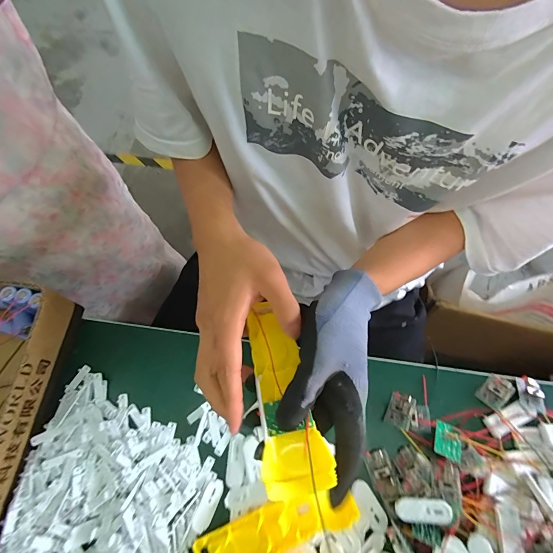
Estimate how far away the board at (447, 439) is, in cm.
34.8
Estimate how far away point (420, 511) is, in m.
0.316
